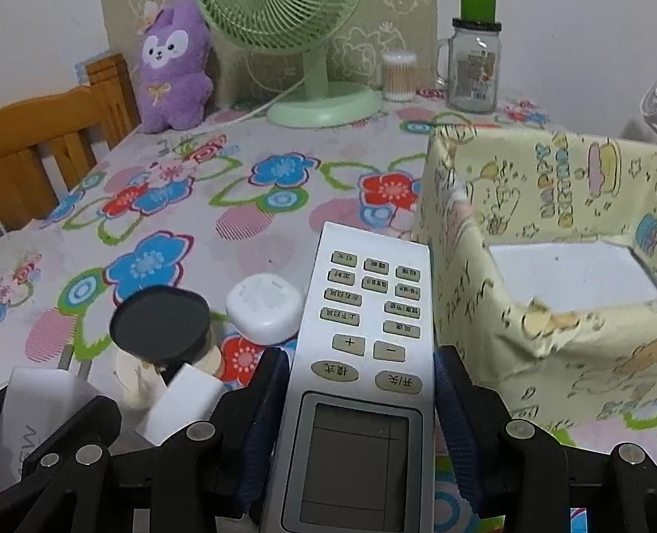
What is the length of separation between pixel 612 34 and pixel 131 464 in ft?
2.83

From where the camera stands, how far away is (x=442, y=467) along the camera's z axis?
0.532ft

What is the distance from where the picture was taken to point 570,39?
0.51 m

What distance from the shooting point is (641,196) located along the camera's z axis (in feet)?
0.72

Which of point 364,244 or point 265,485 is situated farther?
point 364,244

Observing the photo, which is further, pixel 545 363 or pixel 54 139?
pixel 54 139

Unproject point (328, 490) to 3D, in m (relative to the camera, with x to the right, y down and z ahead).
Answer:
(-0.001, 0.055, 0.084)

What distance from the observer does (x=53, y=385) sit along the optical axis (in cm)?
11.2

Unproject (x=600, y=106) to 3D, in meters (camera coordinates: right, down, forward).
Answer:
(0.543, -0.326, 0.588)

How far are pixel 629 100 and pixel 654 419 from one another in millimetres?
744

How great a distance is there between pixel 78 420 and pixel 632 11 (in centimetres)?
92.1

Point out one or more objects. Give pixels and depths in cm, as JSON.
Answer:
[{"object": "yellow box", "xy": [601, 329], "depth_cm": 9.8}, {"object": "grey remote", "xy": [364, 395], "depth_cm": 10.3}]

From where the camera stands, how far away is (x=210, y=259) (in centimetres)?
29.9

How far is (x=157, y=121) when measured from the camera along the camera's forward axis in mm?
547

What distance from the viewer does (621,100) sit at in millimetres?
570

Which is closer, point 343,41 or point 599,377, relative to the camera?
point 599,377

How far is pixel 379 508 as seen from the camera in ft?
0.27

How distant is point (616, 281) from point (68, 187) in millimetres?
944
